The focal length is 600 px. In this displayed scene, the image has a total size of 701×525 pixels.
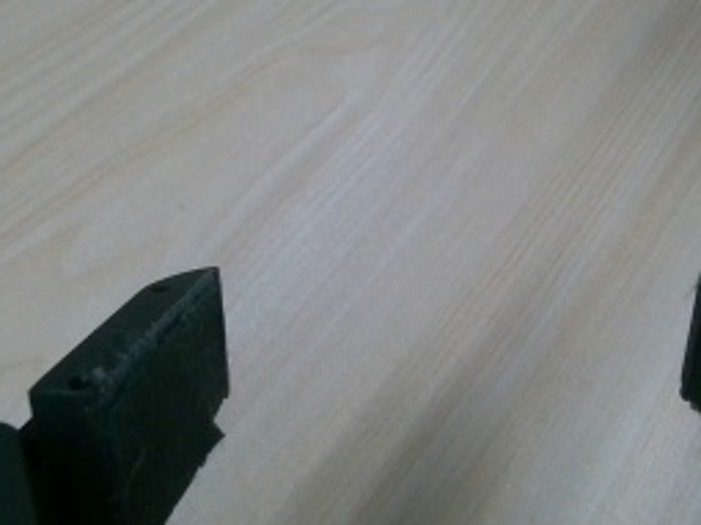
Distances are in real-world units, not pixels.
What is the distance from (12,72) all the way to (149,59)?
4.2 centimetres

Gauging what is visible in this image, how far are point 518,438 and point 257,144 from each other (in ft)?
0.371

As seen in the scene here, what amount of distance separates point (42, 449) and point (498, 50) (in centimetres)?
18.7

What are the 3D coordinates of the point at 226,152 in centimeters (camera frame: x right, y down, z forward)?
(-3.7, -3.3, 18.3)

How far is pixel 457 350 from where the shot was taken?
0.510 feet

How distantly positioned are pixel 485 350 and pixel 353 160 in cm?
7.0

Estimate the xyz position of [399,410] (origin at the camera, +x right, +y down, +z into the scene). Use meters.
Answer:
(0.013, 0.037, 0.149)

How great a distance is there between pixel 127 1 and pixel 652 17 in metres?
0.189

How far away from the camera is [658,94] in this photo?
19.6 cm

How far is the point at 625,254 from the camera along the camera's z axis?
0.168 meters

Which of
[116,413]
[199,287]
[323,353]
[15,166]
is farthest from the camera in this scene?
[15,166]

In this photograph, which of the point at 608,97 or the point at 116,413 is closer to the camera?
the point at 116,413

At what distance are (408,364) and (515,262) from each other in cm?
4.3

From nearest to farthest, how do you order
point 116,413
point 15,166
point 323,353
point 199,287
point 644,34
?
point 116,413, point 199,287, point 323,353, point 15,166, point 644,34

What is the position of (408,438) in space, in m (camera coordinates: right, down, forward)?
(0.014, 0.043, 0.146)

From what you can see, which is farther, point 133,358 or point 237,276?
point 237,276

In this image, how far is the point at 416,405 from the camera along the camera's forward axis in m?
0.149

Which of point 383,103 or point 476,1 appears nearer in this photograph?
point 383,103

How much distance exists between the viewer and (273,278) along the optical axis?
6.49 inches

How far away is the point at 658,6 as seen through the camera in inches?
8.48

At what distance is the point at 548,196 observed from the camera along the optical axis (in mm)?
177

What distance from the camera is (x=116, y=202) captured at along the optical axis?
17.5cm

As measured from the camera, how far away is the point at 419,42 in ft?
0.672
